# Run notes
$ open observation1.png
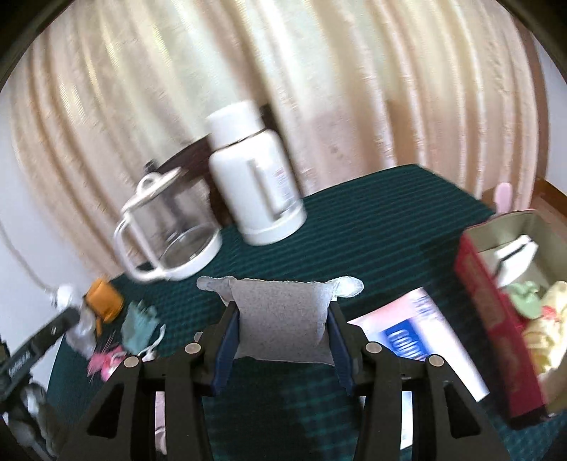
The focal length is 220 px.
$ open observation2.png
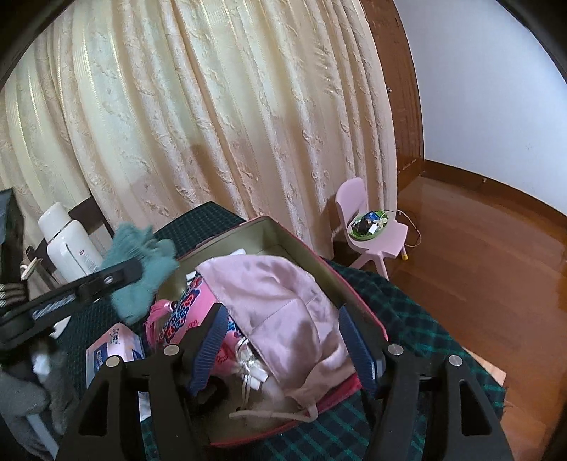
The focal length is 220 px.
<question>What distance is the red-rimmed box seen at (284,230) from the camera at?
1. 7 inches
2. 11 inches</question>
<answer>2. 11 inches</answer>
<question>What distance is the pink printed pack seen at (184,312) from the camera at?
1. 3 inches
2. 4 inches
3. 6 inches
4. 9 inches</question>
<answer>3. 6 inches</answer>
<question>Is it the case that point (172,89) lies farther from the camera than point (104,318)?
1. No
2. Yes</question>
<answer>2. Yes</answer>
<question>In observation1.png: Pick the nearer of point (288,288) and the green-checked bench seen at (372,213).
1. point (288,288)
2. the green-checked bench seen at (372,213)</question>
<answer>1. point (288,288)</answer>
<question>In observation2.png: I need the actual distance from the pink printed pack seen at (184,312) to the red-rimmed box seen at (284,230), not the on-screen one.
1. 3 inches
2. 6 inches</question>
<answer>2. 6 inches</answer>
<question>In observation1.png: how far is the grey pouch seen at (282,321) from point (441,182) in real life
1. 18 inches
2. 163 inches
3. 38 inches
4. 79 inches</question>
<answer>1. 18 inches</answer>
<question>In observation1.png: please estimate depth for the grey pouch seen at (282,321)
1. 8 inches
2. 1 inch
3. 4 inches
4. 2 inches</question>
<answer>3. 4 inches</answer>
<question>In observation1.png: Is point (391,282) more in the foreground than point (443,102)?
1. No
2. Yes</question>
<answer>2. Yes</answer>
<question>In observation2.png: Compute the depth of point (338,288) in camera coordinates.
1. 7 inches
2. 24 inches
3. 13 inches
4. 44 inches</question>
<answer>1. 7 inches</answer>
